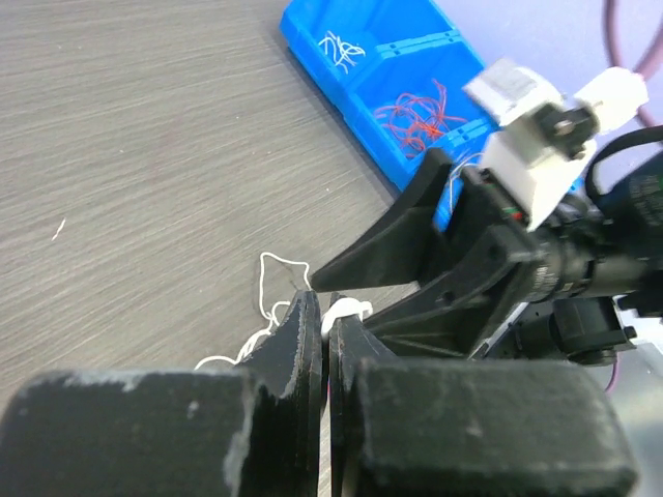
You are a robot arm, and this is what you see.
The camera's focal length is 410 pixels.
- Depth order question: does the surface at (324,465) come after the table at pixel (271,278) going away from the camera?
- Nope.
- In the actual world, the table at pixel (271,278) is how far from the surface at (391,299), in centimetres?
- 15.5 cm.
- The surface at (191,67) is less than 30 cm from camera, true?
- Nope.
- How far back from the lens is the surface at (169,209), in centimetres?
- 44.5 cm.
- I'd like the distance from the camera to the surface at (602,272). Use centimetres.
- 23.3 cm.
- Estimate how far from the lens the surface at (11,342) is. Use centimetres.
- 33.9 cm.
